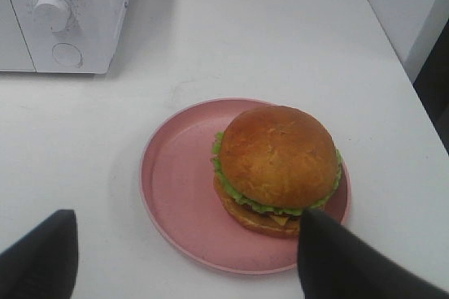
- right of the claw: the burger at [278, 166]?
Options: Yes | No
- Yes
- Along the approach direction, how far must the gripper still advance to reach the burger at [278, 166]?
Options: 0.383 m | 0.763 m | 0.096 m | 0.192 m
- 0.192 m
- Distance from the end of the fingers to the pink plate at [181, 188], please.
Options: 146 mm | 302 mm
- 302 mm
